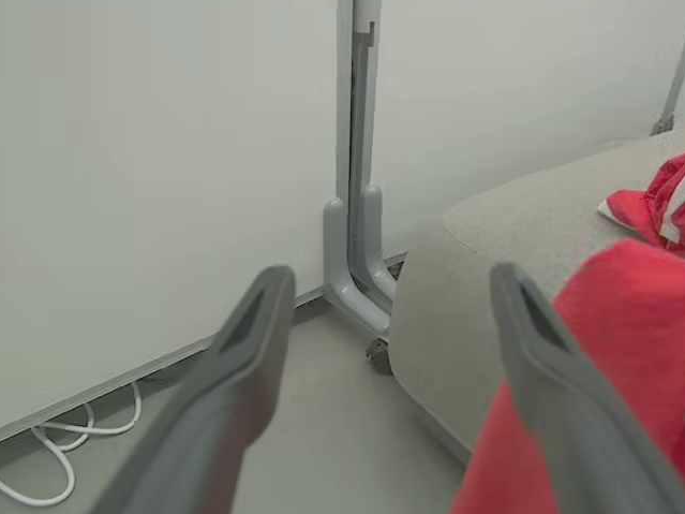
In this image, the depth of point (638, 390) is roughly 0.117 m.
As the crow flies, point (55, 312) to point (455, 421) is 0.488 m.
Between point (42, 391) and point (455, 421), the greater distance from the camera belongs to point (42, 391).
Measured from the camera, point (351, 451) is 0.733 m away.
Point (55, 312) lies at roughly 0.661 m from the camera.
